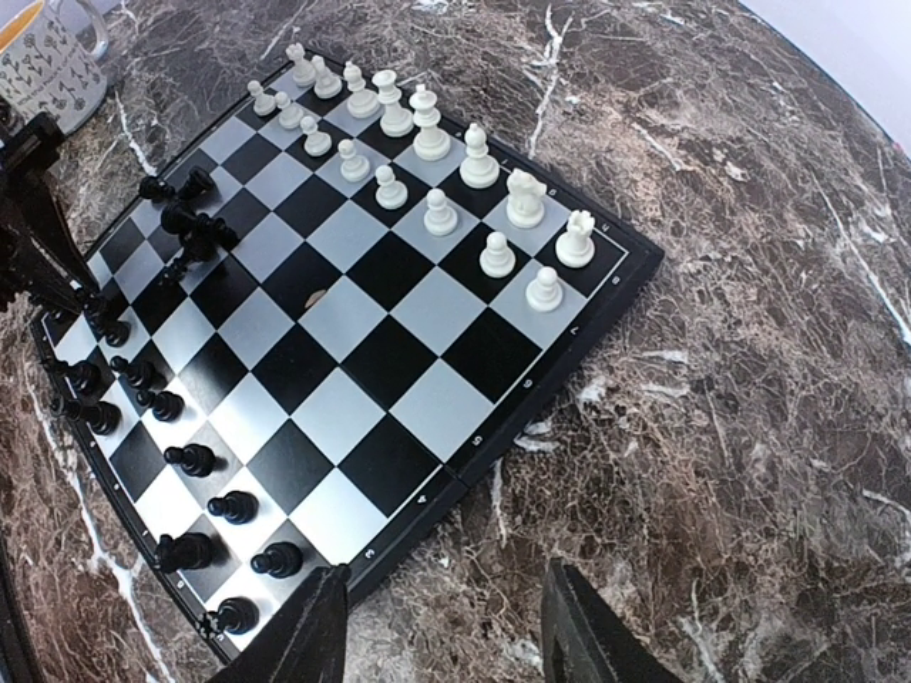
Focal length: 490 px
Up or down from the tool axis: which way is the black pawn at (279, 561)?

Down

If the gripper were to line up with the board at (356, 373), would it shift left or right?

Left

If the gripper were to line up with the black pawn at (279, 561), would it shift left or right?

Left

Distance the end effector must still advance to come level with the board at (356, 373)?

12.3 cm

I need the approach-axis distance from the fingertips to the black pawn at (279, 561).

6.3 cm

